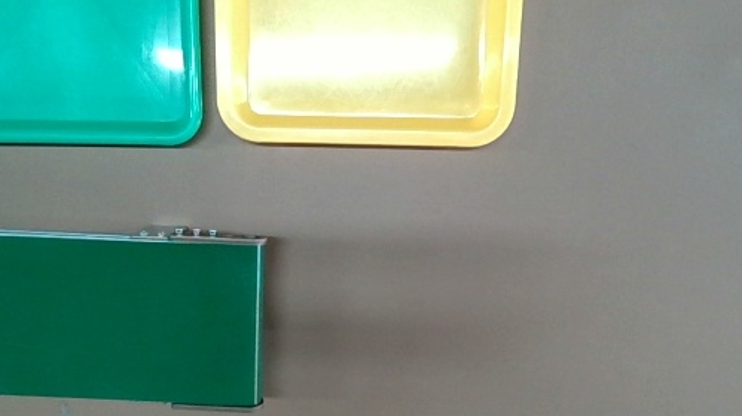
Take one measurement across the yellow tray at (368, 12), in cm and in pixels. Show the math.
Real span ≈ 26.4 cm
Edge pixels: (216, 22), (519, 22)
Span in pixels = 519 − 216 = 303 px
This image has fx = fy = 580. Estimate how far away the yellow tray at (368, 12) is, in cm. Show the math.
Depth = focal length × real span ÷ span in pixels = 580 × 26.4 ÷ 303 = 50.5 cm
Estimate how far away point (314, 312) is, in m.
0.57
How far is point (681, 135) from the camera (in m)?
0.54
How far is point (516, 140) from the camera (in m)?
0.54
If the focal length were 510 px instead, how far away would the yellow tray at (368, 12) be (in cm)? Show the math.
Depth = focal length × real span ÷ span in pixels = 510 × 26.4 ÷ 303 = 44.4 cm
